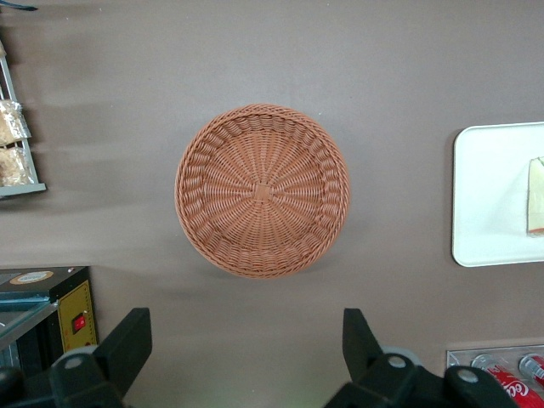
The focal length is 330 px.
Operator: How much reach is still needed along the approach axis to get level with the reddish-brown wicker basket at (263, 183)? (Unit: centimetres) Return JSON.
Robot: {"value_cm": 43.8}
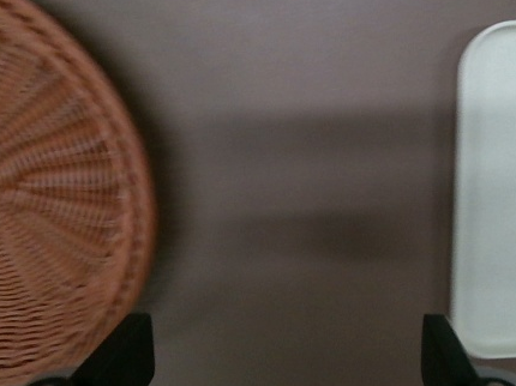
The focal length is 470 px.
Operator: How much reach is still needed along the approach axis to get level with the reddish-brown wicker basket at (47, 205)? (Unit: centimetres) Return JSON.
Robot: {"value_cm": 18.2}
